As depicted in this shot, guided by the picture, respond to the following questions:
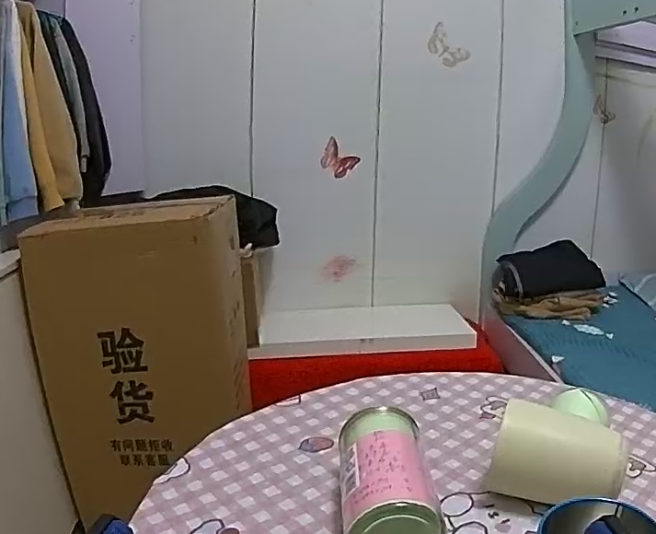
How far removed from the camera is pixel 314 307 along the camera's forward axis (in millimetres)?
1865

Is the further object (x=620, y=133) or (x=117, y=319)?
(x=620, y=133)

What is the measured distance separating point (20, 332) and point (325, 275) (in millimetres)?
1009

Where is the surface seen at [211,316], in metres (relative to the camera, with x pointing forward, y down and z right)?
(1.117, 0.095, -0.235)

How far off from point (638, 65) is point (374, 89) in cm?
95.2

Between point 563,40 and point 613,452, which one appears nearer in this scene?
point 613,452

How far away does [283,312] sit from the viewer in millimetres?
1844

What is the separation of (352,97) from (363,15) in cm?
27.2

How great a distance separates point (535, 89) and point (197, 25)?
43.03 inches

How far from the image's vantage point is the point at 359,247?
1830 millimetres

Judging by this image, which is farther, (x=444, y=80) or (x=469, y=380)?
(x=444, y=80)

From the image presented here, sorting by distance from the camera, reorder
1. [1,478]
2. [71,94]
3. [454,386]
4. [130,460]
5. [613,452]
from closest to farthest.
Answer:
[613,452], [454,386], [1,478], [130,460], [71,94]

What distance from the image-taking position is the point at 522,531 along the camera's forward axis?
369mm

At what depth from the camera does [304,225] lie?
180.2cm

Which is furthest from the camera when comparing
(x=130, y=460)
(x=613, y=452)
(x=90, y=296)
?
(x=130, y=460)

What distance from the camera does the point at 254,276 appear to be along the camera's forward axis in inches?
60.96

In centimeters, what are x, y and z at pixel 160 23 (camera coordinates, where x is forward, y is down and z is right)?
(161.7, -78.2, -52.5)

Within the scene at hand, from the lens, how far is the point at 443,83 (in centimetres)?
171.8

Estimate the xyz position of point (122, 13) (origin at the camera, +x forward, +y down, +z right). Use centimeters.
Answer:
(153.8, -79.8, -62.6)

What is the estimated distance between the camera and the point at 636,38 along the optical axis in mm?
1637

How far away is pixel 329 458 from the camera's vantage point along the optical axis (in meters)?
0.480

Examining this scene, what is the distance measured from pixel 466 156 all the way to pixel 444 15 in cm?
47.3

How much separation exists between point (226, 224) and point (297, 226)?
562 millimetres
